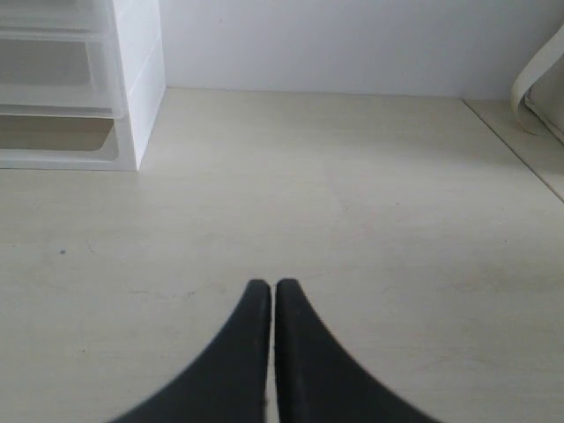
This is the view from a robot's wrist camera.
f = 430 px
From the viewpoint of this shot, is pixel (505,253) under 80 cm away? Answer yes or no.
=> Yes.
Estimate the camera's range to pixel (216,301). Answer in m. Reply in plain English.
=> In this image, the depth of pixel (216,301) is roughly 0.33 m.
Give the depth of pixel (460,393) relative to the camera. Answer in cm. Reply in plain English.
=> The z-distance from the camera to pixel (460,393) is 28 cm.
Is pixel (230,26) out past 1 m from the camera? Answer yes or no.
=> No.
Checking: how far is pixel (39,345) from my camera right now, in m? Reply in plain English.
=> The z-distance from the camera to pixel (39,345) is 0.29 m.
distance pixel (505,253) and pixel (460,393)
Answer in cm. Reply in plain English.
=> The distance from pixel (505,253) to pixel (460,393) is 16 cm.
